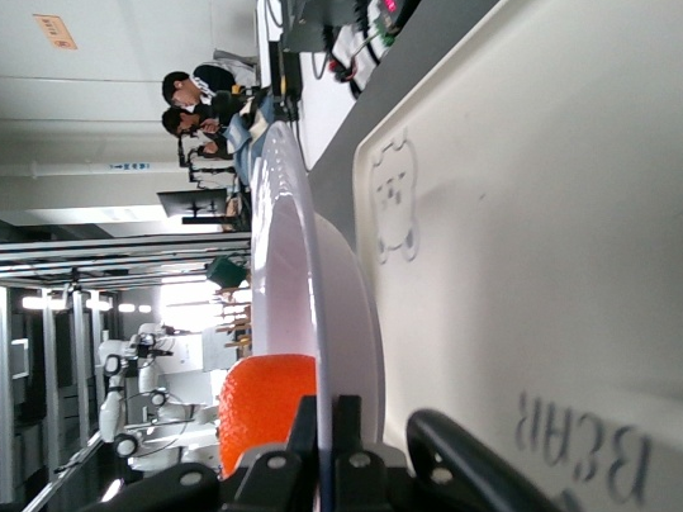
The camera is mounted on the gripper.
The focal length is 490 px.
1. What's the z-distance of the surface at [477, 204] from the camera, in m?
0.264 m
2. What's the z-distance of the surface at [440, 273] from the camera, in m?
0.313 m
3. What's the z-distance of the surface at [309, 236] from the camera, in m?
0.151 m
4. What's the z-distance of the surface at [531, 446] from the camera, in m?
0.228 m
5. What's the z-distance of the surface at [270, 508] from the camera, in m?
0.094 m
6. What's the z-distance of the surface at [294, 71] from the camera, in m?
0.853 m
